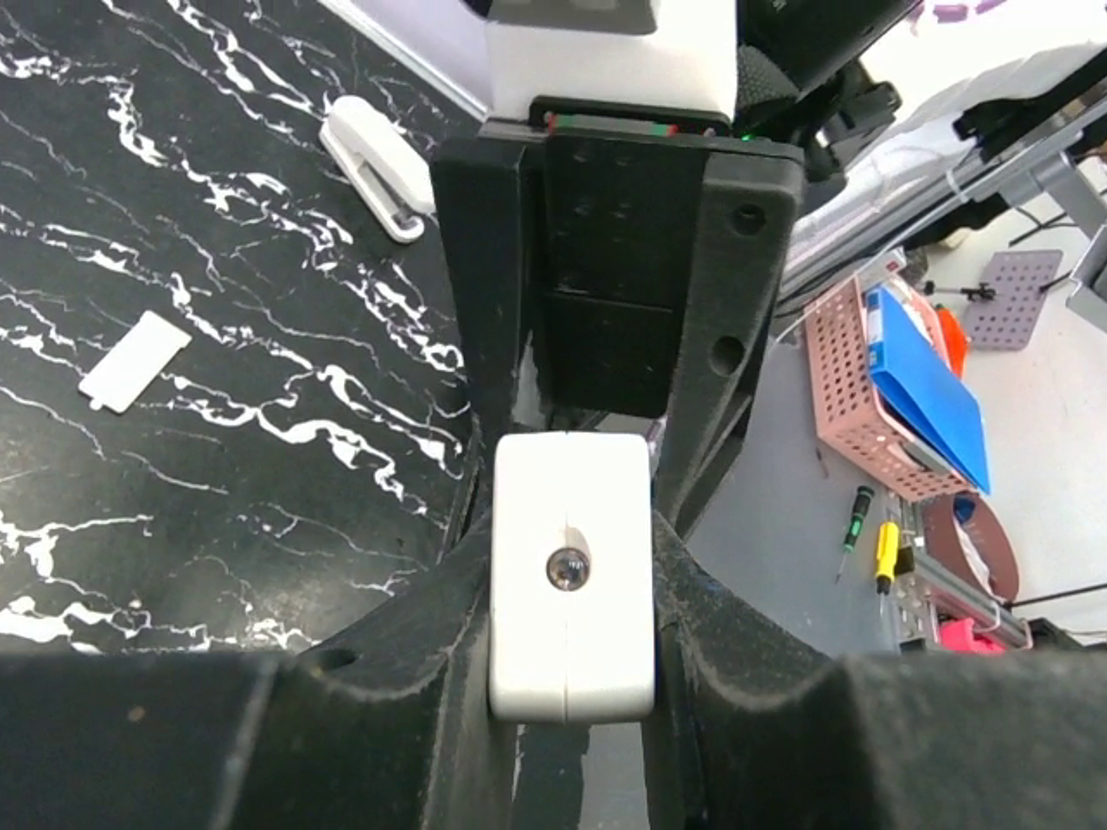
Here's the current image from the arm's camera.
* **depth reading for the slim white plastic remote control (inches):** 4
